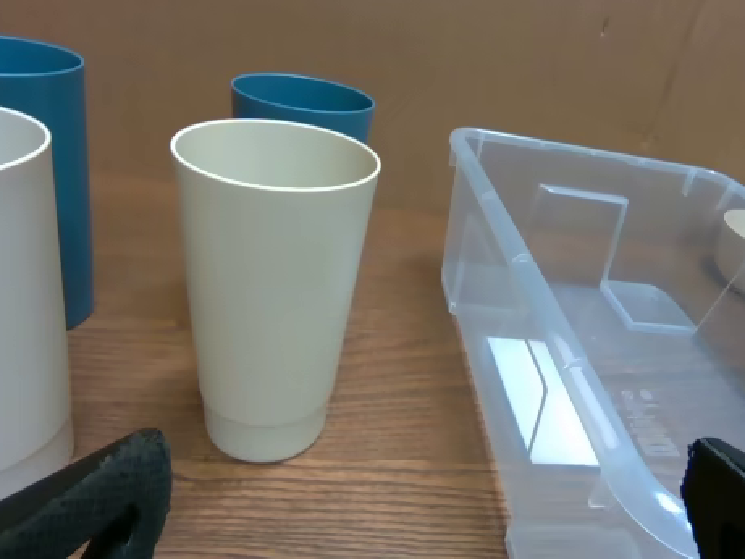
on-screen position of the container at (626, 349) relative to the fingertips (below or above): above
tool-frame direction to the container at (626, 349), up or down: down
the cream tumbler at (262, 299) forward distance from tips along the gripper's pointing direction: 12.4 centimeters
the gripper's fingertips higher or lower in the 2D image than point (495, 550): higher
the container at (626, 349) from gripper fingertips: 39.0 centimeters
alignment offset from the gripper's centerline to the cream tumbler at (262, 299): left by 7.1 centimeters / down by 3.7 centimeters
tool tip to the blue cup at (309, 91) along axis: 30.1 centimeters
